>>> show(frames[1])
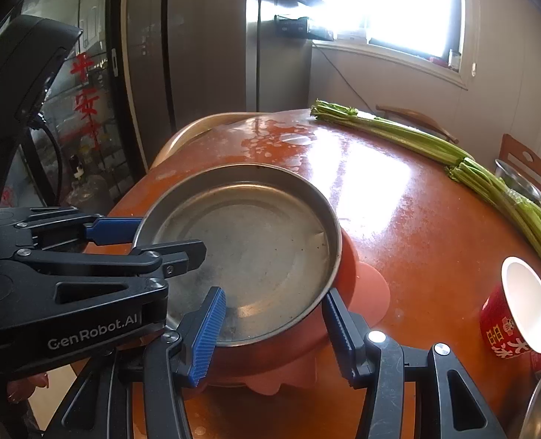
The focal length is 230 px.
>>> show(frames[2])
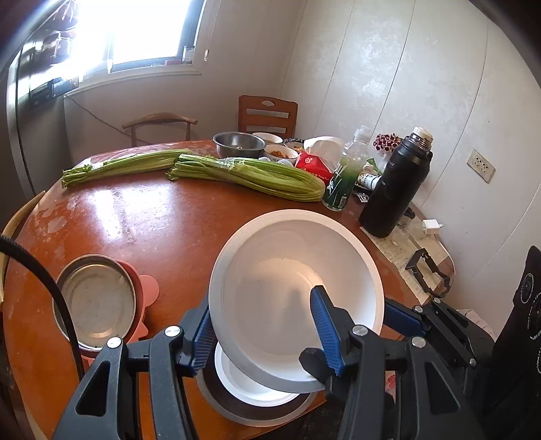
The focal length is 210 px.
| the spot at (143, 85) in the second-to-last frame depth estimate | 1.008 m |
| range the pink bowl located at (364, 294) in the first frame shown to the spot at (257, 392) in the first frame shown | 0.081 m |
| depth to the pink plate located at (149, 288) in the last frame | 0.236 m |
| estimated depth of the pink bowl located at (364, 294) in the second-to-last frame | 0.121 m |
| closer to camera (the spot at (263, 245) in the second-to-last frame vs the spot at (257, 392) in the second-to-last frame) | The spot at (257, 392) in the second-to-last frame |
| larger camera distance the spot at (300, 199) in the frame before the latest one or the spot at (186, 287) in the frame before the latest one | The spot at (300, 199) in the frame before the latest one |
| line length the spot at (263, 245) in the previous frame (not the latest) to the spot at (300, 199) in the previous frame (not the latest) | 0.046 m |
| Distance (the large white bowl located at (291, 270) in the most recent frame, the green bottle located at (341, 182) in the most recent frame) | 0.396 m |
